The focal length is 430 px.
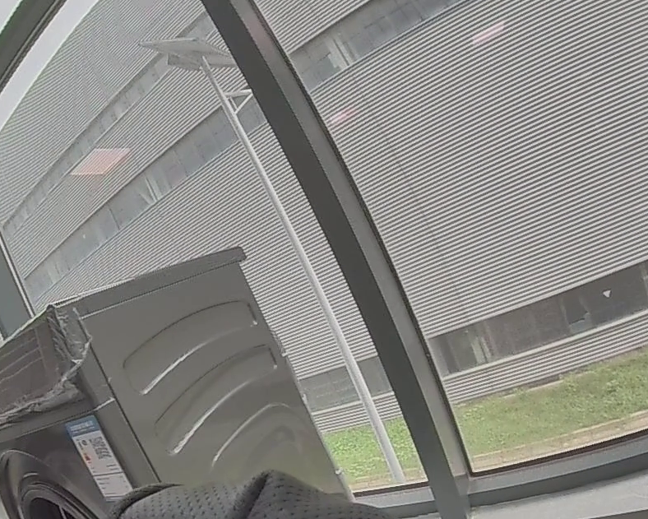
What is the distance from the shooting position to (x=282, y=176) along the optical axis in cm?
108.7

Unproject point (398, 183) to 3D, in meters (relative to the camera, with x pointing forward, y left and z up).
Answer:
(1.015, -0.175, 0.179)

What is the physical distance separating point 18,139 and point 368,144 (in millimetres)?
1414

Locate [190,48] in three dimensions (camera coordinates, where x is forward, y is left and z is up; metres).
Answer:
(1.131, 0.356, 0.613)

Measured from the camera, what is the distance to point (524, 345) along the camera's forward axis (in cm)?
98.3

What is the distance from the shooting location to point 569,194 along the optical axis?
900 mm

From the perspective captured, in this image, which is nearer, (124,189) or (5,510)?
(5,510)

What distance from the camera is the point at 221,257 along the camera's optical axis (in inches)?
27.24

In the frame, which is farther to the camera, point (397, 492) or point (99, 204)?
point (99, 204)

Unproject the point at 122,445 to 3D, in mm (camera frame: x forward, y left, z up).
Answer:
(392, 211, -197)

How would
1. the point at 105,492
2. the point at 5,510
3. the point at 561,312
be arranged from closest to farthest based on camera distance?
the point at 105,492 → the point at 5,510 → the point at 561,312

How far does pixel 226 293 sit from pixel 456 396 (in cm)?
69.3

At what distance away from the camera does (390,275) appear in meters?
1.010

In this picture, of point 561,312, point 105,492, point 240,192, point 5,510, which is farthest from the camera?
point 240,192

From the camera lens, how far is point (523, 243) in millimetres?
951

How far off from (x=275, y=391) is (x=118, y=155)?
1.020 m

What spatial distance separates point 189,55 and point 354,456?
1.252 metres

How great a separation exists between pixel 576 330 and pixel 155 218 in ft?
3.890

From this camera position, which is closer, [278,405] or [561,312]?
[278,405]

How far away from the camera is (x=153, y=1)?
116.1cm

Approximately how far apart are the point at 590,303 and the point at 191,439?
89.8cm

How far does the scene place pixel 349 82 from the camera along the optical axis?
1.001 meters

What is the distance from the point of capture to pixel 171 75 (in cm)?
117.7
